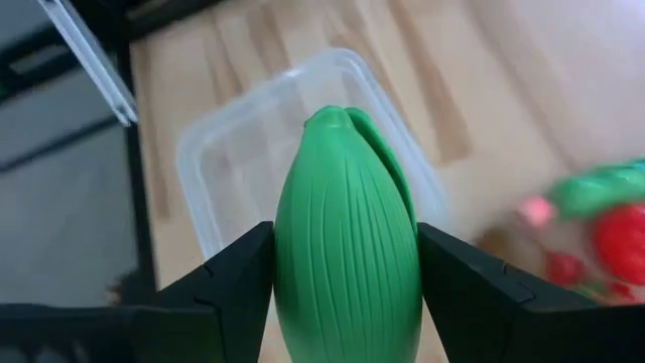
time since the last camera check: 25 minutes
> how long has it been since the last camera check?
25 minutes
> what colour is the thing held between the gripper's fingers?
it's green.
> If I'm looking through this camera, how far away is the vegetable at pixel (345, 242)? (Unit: millimeters) Number only.
90
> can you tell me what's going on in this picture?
a gripper with black fingers is holding a long ridged object above a table, with a clear tub and some colourful toy-like food pieces blurred behind it.
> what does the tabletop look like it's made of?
it looks like it's made of wood.
